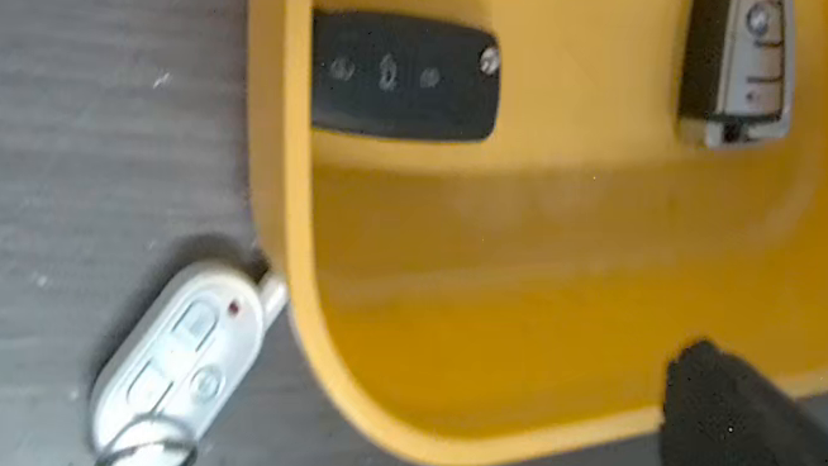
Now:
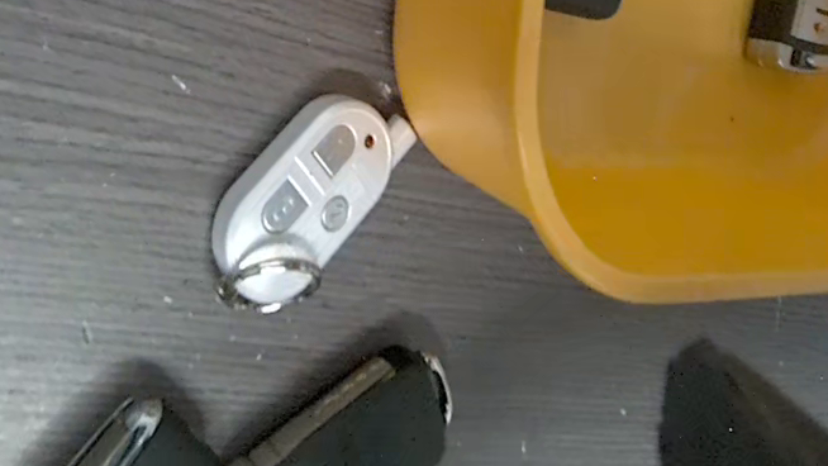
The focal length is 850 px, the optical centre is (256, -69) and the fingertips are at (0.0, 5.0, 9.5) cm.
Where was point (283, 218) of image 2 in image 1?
[151, 398]
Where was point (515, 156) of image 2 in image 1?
[307, 336]
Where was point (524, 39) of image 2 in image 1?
[294, 221]
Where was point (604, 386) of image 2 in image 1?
out of view
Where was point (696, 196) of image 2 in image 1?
[623, 301]
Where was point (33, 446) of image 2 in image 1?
out of view
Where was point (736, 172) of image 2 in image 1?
[684, 262]
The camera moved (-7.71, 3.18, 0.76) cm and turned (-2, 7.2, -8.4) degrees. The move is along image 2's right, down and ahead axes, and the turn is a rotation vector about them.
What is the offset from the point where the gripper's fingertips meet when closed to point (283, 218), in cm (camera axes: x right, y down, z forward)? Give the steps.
Match in image 1: (151, 398)
Lens distortion: small
Without the rotation = (151, 398) rotated by (2, -7.2, 8.4) degrees = (-23, 345)
Parallax in x = -23 - 283 = -306 px
Pixels from centre = -23 - 256 = -279 px
Depth = (focal length · move right - pixels from centre · move ahead) / parallax = (850 · (-7.71) - (-279) · 0.76) / (-306) = (-6553.5 - (-212.04)) / (-306) = -6341.46 / (-306) = 20.7 cm
Right of the camera ≈ 0.7 cm
Down from the camera ≈ 6.6 cm
From the fingertips = (right, down, depth) - fingertips = (0.7, 6.6, 20.7) - (0.0, 5.0, 9.5) = (0.7, 1.6, 11.2) cm
Is that point where the fingertips would close? no
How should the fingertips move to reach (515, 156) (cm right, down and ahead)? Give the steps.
Match in image 1: (307, 336)
Lens distortion: small
Without the rotation = (307, 336) rotated by (2, -7.2, 8.4) degrees = (143, 297)
Parallax in x = 143 - 515 = -372 px
Pixels from centre = 143 - 256 = -113 px
Depth = (focal length · move right - pixels from centre · move ahead) / parallax = (850 · (-7.71) - (-113) · 0.76) / (-372) = (-6553.5 - (-85.88)) / (-372) = -6467.62 / (-372) = 17.4 cm
Right of the camera ≈ 5.3 cm
Down from the camera ≈ 4.3 cm
From the fingertips = (right, down, depth) - fingertips = (5.3, 4.3, 17.4) - (0.0, 5.0, 9.5) = (5.3, -0.7, 7.9) cm
Is that point where the fingertips would close? no
